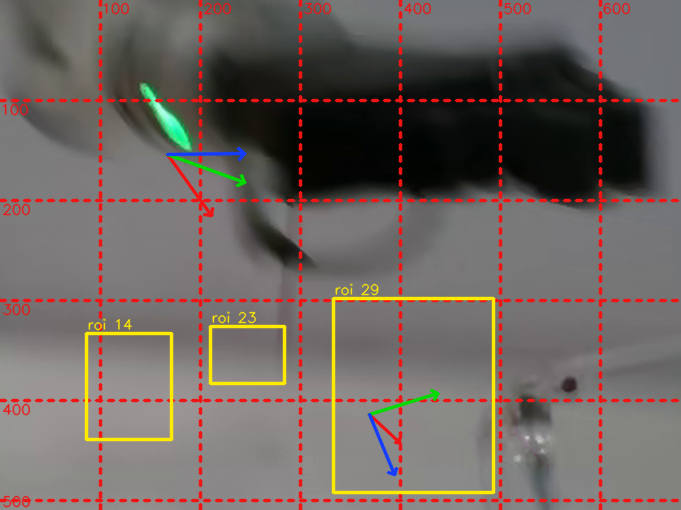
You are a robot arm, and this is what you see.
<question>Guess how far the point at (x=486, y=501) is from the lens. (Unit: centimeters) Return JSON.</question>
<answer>{"value_cm": 73.4}</answer>
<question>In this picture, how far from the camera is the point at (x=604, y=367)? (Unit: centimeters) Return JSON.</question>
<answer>{"value_cm": 87.4}</answer>
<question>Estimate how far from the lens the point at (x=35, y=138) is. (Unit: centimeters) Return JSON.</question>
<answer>{"value_cm": 77.7}</answer>
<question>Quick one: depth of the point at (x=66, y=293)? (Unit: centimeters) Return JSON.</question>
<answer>{"value_cm": 81.4}</answer>
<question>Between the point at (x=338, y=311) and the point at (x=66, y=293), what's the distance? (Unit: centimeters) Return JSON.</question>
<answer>{"value_cm": 19.1}</answer>
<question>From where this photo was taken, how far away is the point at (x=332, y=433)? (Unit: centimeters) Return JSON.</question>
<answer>{"value_cm": 78.7}</answer>
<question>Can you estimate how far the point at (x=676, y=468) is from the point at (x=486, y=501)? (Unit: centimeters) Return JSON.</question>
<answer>{"value_cm": 17.9}</answer>
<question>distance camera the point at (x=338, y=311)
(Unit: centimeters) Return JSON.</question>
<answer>{"value_cm": 84.1}</answer>
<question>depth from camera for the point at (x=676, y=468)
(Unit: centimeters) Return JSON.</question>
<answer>{"value_cm": 83.9}</answer>
